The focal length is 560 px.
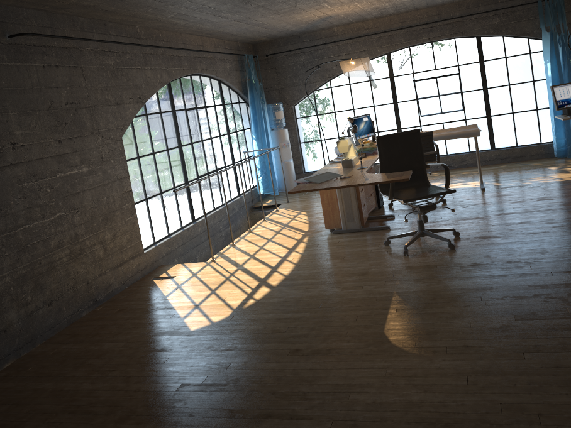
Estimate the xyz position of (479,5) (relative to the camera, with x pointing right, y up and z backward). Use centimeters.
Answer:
(289, 310, -805)

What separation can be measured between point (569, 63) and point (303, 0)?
422 centimetres

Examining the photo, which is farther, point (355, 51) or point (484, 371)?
point (355, 51)

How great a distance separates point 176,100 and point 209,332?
3180 centimetres

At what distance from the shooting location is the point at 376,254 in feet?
16.4

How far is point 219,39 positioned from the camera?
25.6 feet

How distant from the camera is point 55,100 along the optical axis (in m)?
4.46

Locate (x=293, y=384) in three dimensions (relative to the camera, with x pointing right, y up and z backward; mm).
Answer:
(40, -882, -2991)

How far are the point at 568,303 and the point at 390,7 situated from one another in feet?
17.4

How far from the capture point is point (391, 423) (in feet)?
8.30

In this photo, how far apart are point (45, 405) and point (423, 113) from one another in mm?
19847

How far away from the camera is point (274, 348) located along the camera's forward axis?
345cm

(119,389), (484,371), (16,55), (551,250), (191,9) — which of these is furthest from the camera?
(191,9)

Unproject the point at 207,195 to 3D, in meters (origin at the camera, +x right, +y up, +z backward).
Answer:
(-2.97, 0.70, -21.00)

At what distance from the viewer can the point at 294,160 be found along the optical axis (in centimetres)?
942

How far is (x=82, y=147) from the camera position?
4.75 m

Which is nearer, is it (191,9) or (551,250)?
(551,250)

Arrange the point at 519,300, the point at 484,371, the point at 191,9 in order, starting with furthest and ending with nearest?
the point at 191,9 → the point at 519,300 → the point at 484,371

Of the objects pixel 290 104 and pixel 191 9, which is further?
pixel 290 104

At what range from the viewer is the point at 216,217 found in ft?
23.7

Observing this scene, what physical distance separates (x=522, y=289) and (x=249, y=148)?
2463 cm

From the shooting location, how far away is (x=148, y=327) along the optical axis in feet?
13.6

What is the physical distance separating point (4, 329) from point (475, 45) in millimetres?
19686
